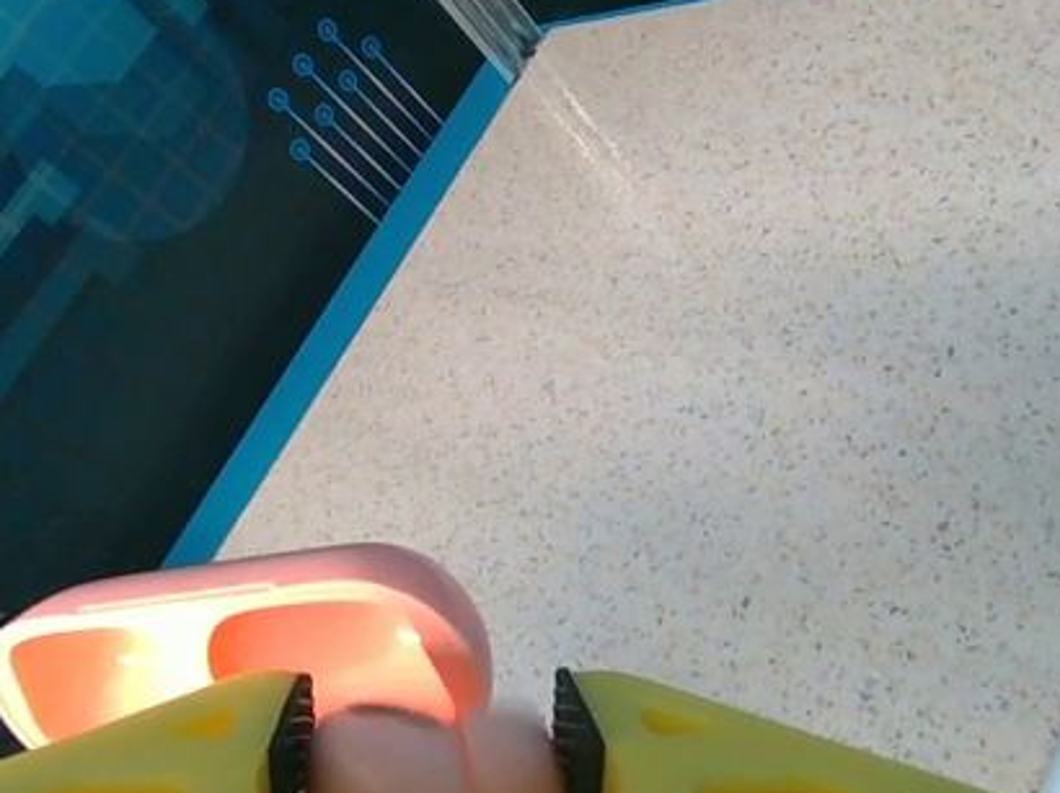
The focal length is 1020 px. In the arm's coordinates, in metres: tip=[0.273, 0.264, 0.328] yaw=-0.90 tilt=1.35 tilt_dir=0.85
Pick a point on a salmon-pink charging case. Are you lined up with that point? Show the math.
Salmon-pink charging case: at (365, 618)
Spot straight below the gripper: (432, 721)
Error right in the picture ~ 0.000 m
Error up in the picture ~ 0.006 m
Picture right, in the arm's axes = (cos(yaw), sin(yaw)) = (cos(-0.90), sin(-0.90)) = (0.622, -0.783)
Picture up, in the arm's axes = (-sin(yaw), cos(yaw)) = (0.783, 0.622)
Move = error right * picture right + error up * picture up = 0.000 * (0.622, -0.783) + 0.006 * (0.783, 0.622) = (0.005, 0.004) m
New position = tip + move = (0.273, 0.264) + (0.005, 0.004) = (0.278, 0.268) m
Distance to move = sqrt(0.005**2 + 0.004**2) = 0.006 m
Lined up (within 0.02 m)? 0.006 < 0.02, so yes
